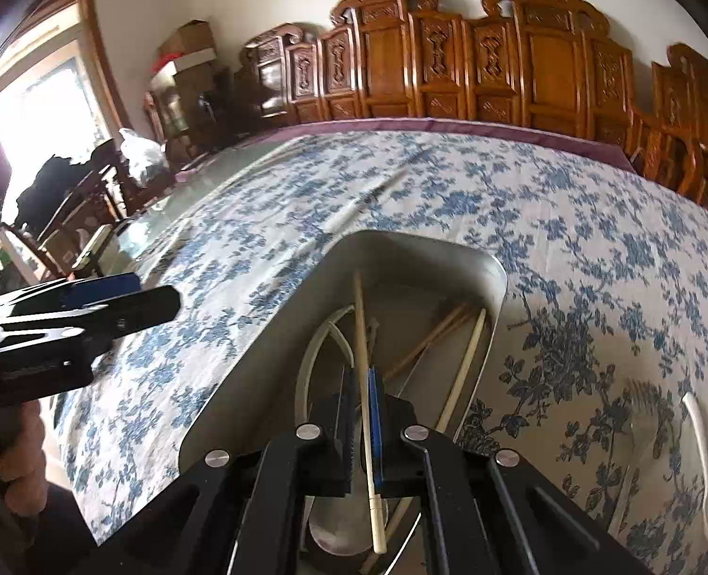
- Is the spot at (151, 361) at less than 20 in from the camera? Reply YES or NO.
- YES
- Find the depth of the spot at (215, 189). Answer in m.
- about 0.56 m
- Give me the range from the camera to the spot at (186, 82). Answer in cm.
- about 125 cm
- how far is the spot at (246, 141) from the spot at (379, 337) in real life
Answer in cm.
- about 157 cm
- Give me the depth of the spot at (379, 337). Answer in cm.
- about 21 cm
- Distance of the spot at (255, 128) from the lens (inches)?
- about 61 in
